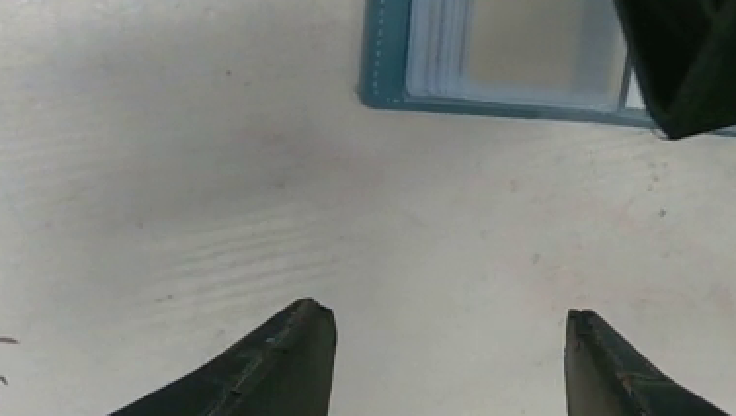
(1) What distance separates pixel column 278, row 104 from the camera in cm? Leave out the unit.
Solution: 24.8
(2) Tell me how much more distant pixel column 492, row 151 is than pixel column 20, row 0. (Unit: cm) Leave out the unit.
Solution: 4.4
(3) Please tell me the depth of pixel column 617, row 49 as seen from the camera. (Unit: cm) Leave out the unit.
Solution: 25.6
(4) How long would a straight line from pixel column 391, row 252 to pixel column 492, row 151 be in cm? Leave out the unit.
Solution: 4.6
